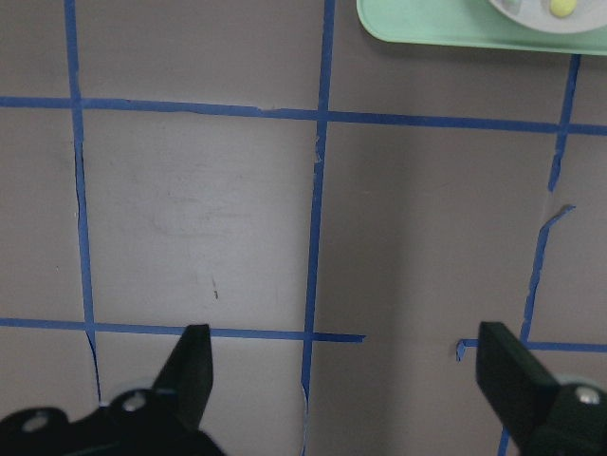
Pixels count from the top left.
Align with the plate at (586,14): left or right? Should be right.
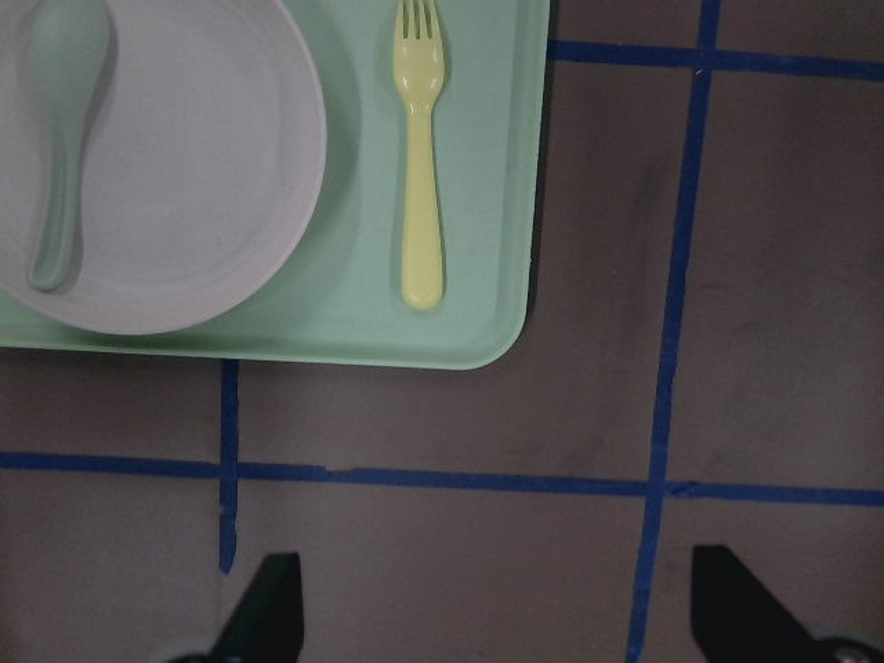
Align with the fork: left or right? Should be left.
